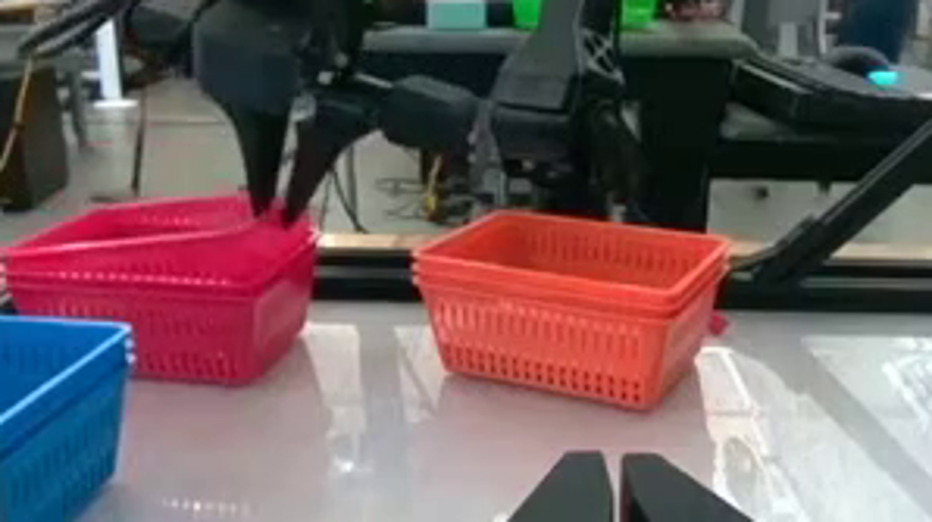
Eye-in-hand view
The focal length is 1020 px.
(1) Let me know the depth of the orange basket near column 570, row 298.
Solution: Depth: 0.524 m.
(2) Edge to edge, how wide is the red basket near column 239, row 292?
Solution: That'd be about 0.162 m.
